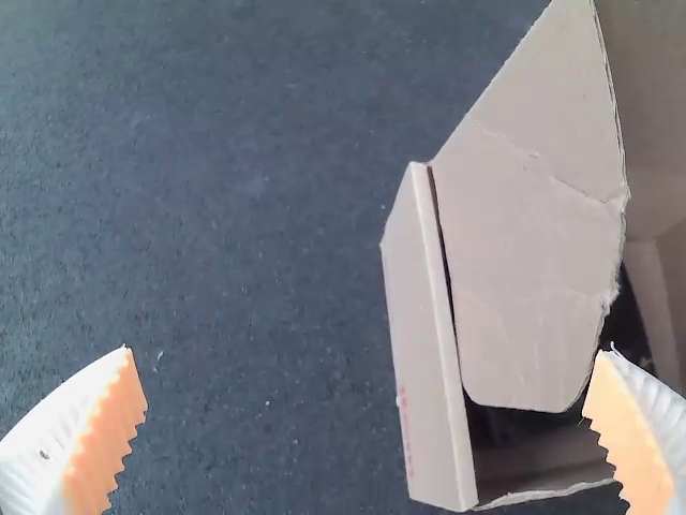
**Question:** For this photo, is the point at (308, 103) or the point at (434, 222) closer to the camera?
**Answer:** The point at (434, 222).

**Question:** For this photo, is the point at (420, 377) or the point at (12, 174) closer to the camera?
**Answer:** The point at (420, 377).

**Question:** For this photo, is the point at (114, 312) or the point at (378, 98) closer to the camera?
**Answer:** The point at (114, 312).

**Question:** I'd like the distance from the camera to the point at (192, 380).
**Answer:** 0.259 m.

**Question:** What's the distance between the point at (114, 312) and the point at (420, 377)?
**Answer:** 0.150 m.

